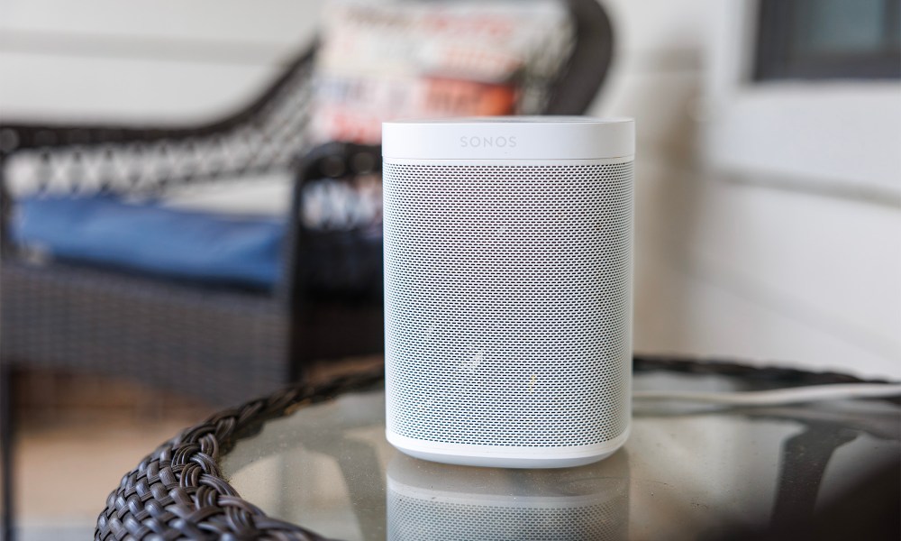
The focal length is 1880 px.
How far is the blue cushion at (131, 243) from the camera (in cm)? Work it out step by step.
Edge pixels: (10, 220), (285, 253)
Physical span ≈ 25.7 cm
Span in pixels = √((285 - 10)² + (253 - 220)²) = 277 px
Depth = focal length · physical span / span in pixels = 1880 · 25.7 / 277 = 174.4 cm
